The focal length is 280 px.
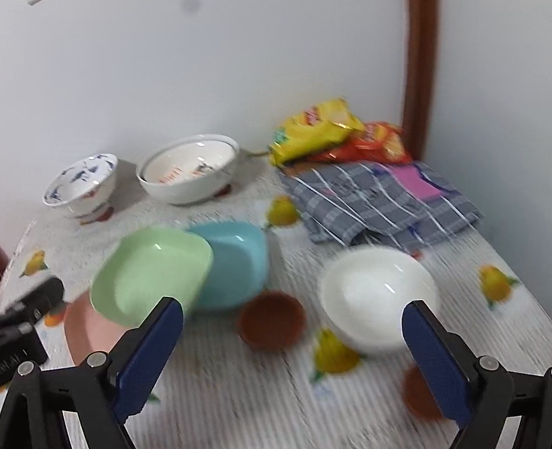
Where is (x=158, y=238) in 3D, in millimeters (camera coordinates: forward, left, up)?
(348, 153, -18)

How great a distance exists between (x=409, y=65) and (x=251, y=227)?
54.4cm

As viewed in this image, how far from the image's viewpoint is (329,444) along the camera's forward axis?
19.7 cm

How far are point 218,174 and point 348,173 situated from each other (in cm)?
21.0

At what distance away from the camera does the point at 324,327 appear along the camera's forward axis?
0.971 feet

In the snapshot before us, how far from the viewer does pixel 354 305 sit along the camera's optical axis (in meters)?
0.300

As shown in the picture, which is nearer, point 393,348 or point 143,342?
point 143,342

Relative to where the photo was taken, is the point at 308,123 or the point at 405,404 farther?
the point at 308,123

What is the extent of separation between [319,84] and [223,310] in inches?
19.69

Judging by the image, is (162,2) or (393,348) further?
(162,2)

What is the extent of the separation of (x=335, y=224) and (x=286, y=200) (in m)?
0.141

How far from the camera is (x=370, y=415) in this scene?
214mm

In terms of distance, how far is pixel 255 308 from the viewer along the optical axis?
11.69 inches

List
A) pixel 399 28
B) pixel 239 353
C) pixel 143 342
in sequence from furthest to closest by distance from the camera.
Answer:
1. pixel 399 28
2. pixel 239 353
3. pixel 143 342

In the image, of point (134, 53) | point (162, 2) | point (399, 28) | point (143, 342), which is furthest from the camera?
point (399, 28)

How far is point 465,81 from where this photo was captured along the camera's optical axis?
1.451ft

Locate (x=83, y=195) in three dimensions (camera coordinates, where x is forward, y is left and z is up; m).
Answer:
(0.412, 0.336, 0.049)

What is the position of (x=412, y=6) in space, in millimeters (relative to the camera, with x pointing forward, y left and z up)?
(449, -301, 497)

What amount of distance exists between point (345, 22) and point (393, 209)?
0.419 m

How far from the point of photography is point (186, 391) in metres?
0.246

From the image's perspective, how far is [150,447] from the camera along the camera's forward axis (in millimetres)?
195

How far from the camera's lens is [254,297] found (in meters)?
0.302

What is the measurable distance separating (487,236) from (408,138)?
1.054 feet
